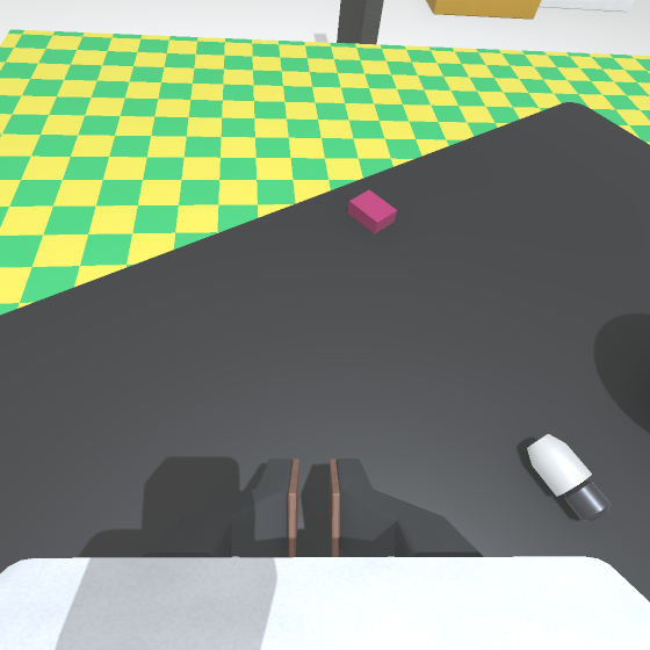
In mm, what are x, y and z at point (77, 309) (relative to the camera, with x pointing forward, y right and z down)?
(228, -129, -8)

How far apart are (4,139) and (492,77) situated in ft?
1.337

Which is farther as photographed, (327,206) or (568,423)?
(327,206)

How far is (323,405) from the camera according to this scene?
0.685ft

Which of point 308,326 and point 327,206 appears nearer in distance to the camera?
point 308,326

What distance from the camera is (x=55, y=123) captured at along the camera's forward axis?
31.5 cm

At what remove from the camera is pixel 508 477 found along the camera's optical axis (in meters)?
0.197

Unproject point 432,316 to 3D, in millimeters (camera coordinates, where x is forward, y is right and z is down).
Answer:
(244, 60, -5)

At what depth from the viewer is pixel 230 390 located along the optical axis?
20.9 cm

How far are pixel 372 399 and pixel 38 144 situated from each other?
28.6 centimetres

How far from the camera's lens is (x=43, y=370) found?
0.207 meters

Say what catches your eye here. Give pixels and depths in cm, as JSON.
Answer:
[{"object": "plug", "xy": [568, 477], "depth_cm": 18.2}, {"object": "block", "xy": [372, 211], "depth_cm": 27.5}]

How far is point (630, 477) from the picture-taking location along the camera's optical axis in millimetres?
201

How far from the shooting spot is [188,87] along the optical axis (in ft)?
1.169

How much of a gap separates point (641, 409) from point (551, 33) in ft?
8.821

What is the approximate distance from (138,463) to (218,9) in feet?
8.002

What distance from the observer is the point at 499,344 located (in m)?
0.238

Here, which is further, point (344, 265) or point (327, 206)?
point (327, 206)
